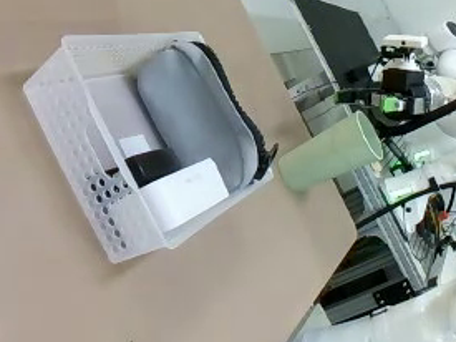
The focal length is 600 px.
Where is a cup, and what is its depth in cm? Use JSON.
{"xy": [350, 145], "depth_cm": 94.9}
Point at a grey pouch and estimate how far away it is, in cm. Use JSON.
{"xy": [196, 112], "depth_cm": 70.1}
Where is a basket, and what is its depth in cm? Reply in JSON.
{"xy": [82, 95], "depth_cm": 51.4}
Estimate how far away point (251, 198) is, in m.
0.856
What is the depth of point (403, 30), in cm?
290.3
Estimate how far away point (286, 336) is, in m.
0.771
